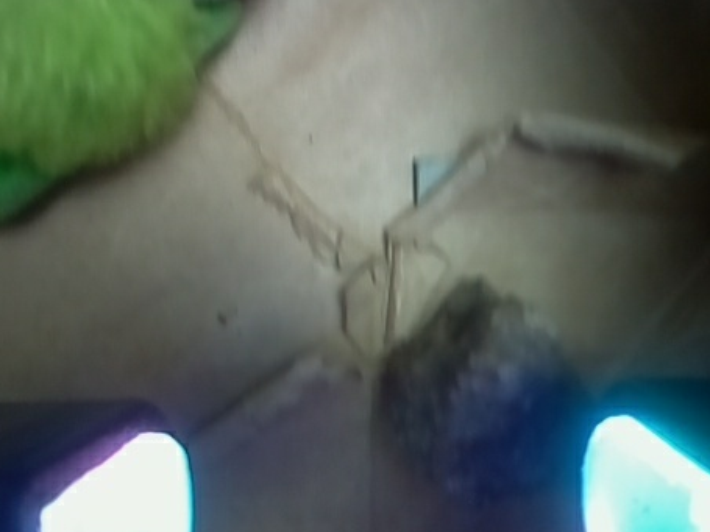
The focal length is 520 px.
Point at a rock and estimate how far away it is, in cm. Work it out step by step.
Pixel: (479, 398)
Endpoints: (419, 333), (558, 472)
Apparent size = √((558 − 419)² + (472 − 333)²) = 197 px
True size ≈ 3.5 cm
Distance from the camera = focal length × true size ÷ apparent size = 520 × 3.5 ÷ 197 = 9.2 cm
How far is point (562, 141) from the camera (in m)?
0.084
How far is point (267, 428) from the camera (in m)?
0.095
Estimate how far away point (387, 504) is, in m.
0.100
